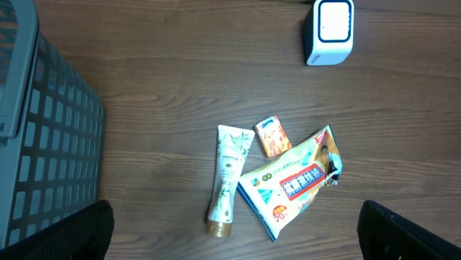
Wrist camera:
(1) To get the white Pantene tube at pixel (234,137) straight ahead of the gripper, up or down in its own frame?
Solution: down
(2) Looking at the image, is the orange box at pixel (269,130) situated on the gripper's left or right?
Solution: right
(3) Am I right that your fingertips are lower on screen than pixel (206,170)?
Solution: yes
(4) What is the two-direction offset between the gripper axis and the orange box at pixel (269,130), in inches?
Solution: right 3.1 in / down 5.5 in
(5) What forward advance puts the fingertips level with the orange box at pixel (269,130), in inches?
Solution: 14.3 in
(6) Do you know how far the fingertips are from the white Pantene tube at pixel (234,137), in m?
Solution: 0.386 m
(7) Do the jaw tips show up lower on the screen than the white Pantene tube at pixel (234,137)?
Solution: yes
